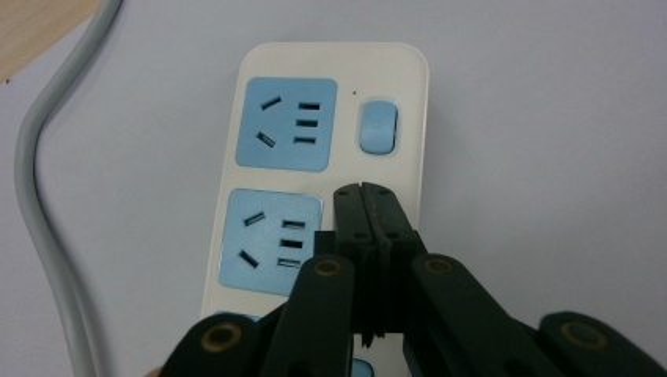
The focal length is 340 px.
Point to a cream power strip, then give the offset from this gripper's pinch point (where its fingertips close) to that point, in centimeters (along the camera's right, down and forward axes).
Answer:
(394,71), offset (1.1, -4.8, 0.3)

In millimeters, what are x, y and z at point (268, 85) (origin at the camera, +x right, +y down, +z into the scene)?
(-24, -38, 124)

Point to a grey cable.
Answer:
(35,195)

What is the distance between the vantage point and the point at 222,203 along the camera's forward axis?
120 mm

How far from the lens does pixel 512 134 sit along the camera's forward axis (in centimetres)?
13.6

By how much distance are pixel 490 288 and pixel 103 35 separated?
0.726 feet

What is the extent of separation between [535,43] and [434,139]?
58 millimetres

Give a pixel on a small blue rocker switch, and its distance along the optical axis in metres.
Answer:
(378, 128), 0.113 metres

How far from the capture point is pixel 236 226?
0.385 feet

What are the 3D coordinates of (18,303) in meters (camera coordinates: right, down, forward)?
(-0.150, 0.055, 0.162)

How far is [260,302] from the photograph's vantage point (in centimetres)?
11.2

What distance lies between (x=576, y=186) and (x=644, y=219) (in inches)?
0.96

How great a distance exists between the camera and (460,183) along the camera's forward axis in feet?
0.447

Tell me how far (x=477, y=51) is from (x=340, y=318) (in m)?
0.133

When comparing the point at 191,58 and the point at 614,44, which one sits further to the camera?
the point at 191,58

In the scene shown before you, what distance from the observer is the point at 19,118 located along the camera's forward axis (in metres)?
0.181

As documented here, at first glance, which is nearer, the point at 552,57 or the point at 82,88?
the point at 552,57

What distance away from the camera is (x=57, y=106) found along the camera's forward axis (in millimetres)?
178

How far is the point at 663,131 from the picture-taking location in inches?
4.99

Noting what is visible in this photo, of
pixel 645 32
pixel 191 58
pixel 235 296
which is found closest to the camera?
pixel 235 296
